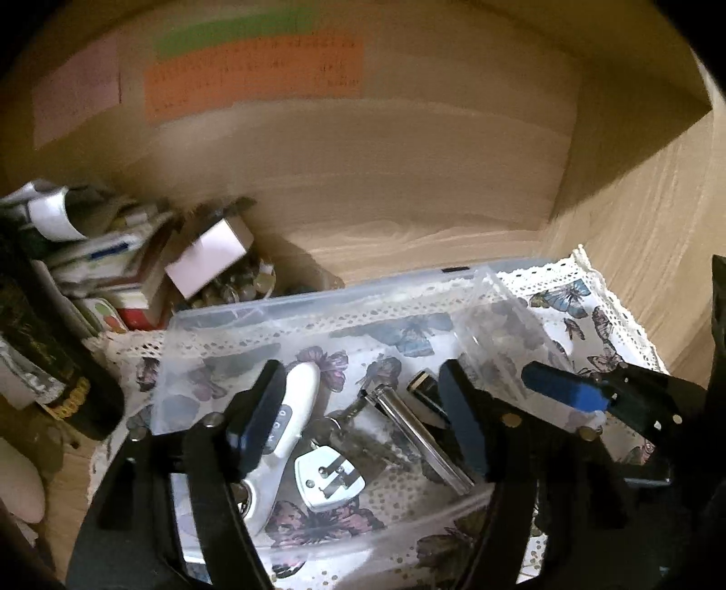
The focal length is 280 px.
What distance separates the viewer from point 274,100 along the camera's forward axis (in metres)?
0.200

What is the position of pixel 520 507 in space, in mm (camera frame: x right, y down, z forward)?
(33, 45, 39)

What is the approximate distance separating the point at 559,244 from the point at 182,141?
514 millimetres

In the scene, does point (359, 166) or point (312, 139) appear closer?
point (312, 139)

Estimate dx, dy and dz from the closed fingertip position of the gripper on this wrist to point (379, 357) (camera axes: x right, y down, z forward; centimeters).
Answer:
(1.4, 2.3, 11.5)

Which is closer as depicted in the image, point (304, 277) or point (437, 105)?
point (437, 105)

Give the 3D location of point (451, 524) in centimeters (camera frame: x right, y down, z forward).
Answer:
(6.0, 15.7, 13.3)

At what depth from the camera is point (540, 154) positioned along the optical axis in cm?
29.5

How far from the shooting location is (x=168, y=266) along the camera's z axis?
19.5 cm

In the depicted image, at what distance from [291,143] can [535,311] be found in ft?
1.079

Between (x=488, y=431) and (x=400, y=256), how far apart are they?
0.297m

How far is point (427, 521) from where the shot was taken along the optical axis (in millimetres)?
136

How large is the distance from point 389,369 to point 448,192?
0.216 meters

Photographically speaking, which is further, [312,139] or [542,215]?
[542,215]

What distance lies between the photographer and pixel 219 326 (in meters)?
0.202

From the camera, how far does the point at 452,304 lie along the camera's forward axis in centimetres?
29.5

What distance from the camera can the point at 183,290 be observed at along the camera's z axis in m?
0.206

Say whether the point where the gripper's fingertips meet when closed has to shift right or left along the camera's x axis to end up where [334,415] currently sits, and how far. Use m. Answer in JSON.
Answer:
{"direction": "left", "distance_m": 0.022}

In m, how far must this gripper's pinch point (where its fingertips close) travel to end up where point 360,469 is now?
0.095

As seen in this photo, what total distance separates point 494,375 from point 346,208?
22.7cm

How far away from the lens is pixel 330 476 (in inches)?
5.38

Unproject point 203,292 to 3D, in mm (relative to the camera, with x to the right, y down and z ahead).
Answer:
(-143, -1, 221)

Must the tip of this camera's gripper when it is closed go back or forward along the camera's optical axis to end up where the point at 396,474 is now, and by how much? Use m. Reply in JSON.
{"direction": "forward", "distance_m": 0.033}

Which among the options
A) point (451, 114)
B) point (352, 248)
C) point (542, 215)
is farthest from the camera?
point (542, 215)

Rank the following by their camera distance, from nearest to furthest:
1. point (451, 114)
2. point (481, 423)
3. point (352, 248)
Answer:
point (481, 423) → point (451, 114) → point (352, 248)

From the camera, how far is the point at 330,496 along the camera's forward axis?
12.7cm

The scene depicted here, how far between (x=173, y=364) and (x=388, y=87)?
29.3cm
